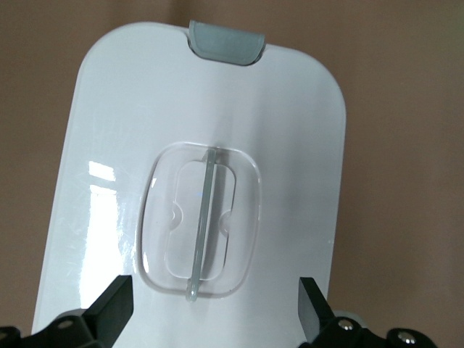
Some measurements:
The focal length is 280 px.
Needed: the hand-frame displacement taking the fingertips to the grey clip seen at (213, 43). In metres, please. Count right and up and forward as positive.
(-0.008, +0.170, +0.092)
